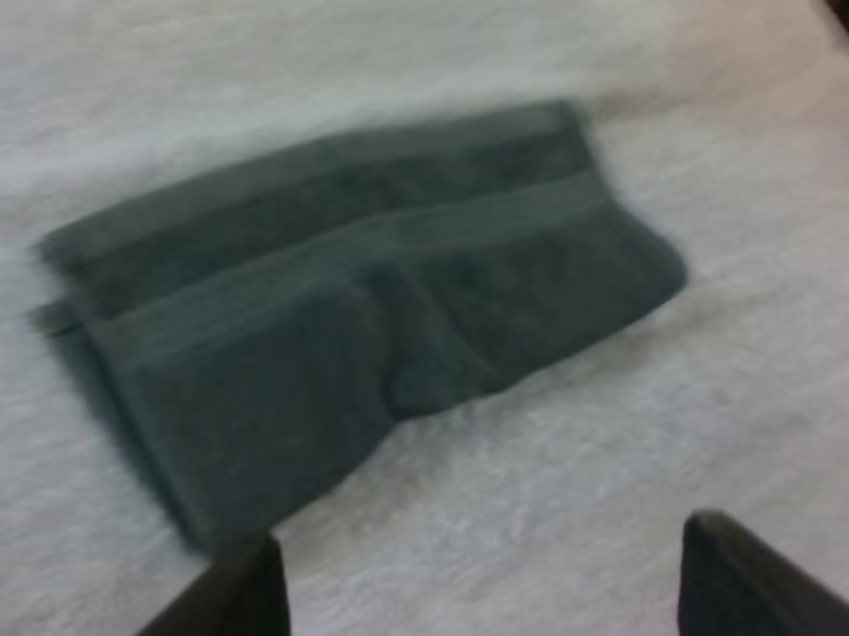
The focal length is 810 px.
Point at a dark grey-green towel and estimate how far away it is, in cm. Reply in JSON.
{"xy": [260, 312], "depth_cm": 33.6}
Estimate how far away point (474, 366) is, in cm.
37.7
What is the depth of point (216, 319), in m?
0.328
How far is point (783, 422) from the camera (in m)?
0.452
